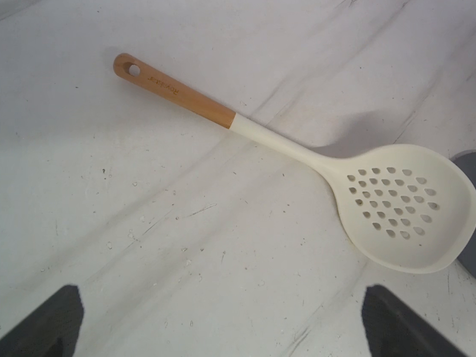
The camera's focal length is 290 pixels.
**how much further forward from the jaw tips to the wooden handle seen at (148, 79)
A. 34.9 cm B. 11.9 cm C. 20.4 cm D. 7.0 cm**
C

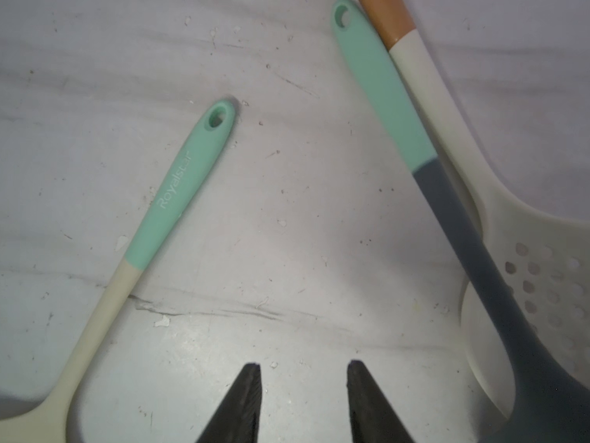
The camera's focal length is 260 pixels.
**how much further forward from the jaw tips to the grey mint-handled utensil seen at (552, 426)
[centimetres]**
1.1 cm.

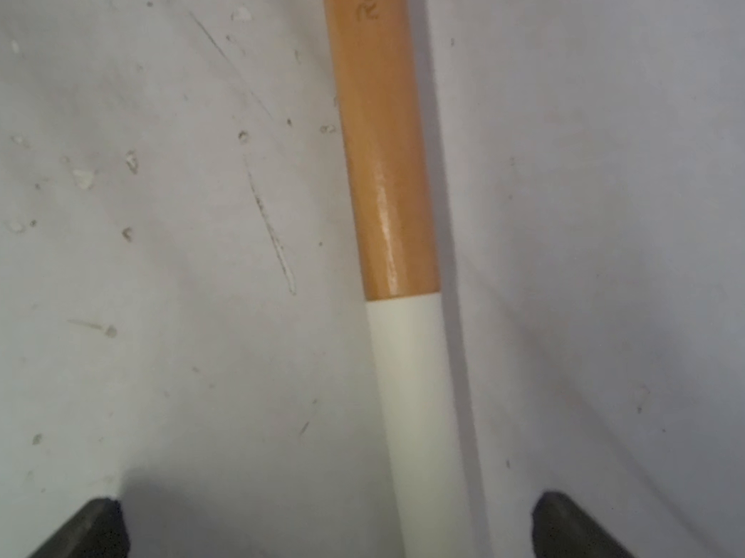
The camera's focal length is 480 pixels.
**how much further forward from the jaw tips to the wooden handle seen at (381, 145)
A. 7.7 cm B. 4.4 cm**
B

